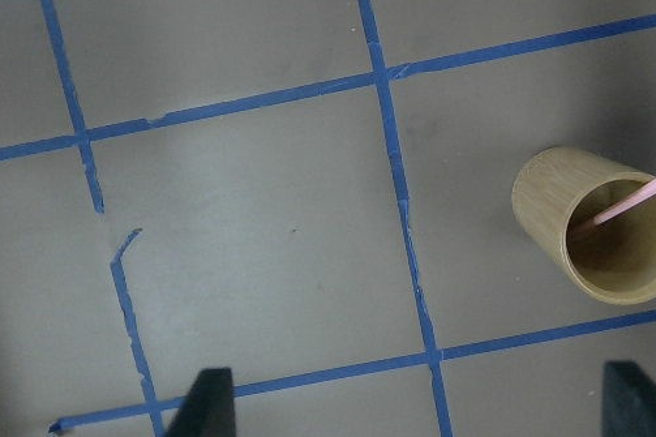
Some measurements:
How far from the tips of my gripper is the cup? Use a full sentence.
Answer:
The cup sits 0.300 m from the gripper's fingertips.
